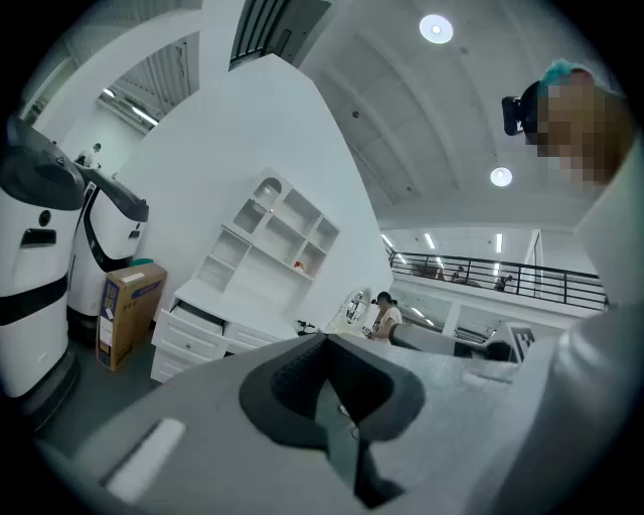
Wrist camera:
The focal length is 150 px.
Question: Is the point at 303,160 at less than 10 feet from the camera? Format: JSON
Answer: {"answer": true}

Question: please estimate depth for the point at 257,225
Answer in feet. Format: JSON
Answer: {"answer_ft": 3.8}

Question: Which object has the greater depth, the point at 232,149 or the point at 429,152? Format: JSON
Answer: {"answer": "point at 429,152"}

Question: Estimate depth: the point at 438,209. Answer in feet. Format: JSON
Answer: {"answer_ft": 12.8}

Question: In this picture, how far from the camera is the point at 349,123? Answer in feet. Format: JSON
Answer: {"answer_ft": 11.8}

Question: How far is the point at 438,209 located from the point at 349,123? Answer in feet. Format: JSON
Answer: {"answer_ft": 12.3}

Question: Along the viewing direction, how far away is the point at 207,241? Answer in feet. Format: JSON
Answer: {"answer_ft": 3.9}

